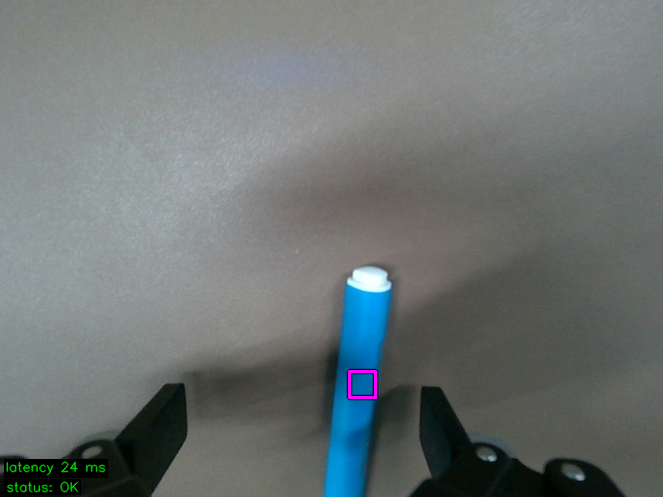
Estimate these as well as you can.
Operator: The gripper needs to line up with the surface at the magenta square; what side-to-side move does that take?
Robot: 2.1cm to the right.
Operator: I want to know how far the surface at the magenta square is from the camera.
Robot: 14.4cm.
